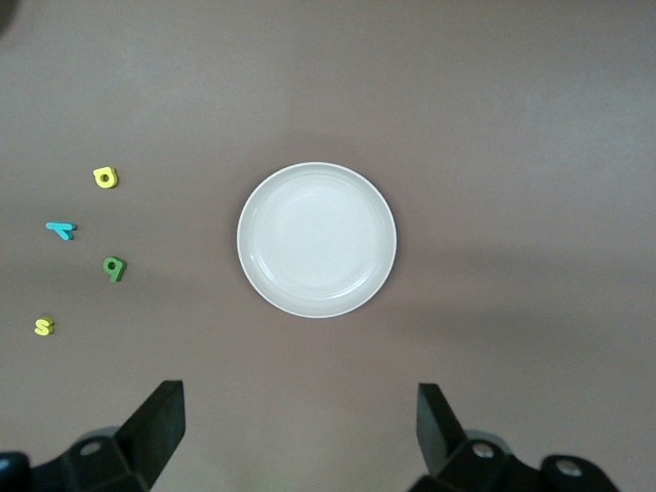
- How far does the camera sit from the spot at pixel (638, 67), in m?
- About 0.457 m.
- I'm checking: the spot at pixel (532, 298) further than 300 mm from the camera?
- Yes.
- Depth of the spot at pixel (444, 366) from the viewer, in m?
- About 0.551 m.
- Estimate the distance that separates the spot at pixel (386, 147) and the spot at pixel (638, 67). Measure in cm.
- About 30.2 cm.
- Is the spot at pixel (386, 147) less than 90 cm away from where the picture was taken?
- Yes.
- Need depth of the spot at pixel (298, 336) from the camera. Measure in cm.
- About 55.0 cm.
